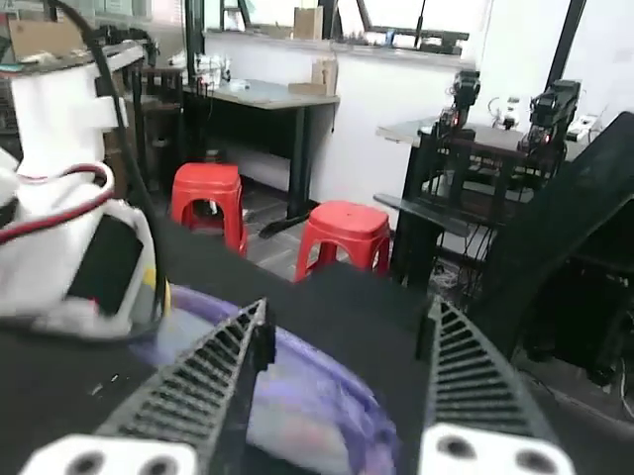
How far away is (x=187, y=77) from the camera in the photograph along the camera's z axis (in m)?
2.206

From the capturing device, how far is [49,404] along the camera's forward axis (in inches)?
13.57

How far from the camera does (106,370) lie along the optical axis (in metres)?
0.379

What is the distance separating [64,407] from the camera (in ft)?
1.130

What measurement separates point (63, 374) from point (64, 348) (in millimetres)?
32

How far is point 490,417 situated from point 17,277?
0.191 m

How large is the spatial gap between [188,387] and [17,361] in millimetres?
374

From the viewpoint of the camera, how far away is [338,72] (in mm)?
2343

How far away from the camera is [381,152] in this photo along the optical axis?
2313mm

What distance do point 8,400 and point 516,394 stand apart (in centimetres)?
39.2

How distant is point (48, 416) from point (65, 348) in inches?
2.87

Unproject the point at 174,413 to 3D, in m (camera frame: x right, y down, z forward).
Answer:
(-0.029, 0.034, 0.087)

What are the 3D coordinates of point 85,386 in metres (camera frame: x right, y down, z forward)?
(-0.194, 0.120, 0.363)

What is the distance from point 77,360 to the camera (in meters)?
0.386

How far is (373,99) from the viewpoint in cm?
225.8

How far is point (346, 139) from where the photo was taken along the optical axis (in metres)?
2.425

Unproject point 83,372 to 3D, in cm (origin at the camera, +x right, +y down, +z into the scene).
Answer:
(-20.2, 11.3, 37.5)
